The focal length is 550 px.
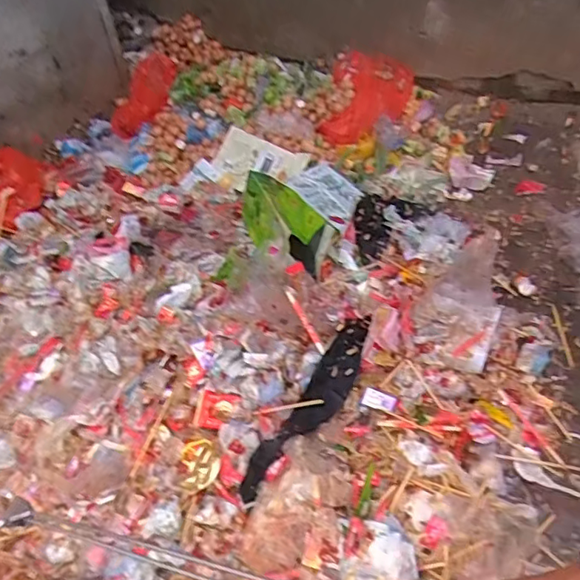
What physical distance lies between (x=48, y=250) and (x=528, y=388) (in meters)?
1.410

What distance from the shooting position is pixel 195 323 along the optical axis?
4.614ft

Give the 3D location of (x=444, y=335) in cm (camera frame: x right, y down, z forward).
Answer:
(42.3, 12.5, 151.8)

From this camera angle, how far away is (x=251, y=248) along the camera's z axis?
1702mm

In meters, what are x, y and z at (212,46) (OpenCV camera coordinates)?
(-0.355, -1.119, 2.540)

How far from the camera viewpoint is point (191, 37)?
2517mm

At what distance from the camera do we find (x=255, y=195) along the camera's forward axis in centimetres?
168.9

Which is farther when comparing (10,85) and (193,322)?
(10,85)

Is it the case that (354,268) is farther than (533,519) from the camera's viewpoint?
Yes

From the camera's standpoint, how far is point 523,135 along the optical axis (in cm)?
223.7

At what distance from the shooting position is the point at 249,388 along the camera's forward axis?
135.3 cm

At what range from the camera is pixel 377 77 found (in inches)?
90.60

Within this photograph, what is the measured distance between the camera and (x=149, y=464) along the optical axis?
126.4 cm

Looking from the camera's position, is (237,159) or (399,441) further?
(237,159)

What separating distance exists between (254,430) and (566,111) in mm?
1863

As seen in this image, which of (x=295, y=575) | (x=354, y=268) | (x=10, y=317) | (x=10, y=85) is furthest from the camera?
(x=10, y=85)

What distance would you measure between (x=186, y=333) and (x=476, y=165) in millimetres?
1412

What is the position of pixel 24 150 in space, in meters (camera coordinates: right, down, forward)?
(-1.022, -0.538, 2.132)

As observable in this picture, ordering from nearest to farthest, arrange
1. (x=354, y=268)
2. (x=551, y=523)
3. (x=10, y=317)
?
1. (x=551, y=523)
2. (x=10, y=317)
3. (x=354, y=268)

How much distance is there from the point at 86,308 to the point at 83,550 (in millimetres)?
564

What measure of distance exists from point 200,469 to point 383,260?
0.870m

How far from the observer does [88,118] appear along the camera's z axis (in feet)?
7.548

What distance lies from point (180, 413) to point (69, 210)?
32.56 inches
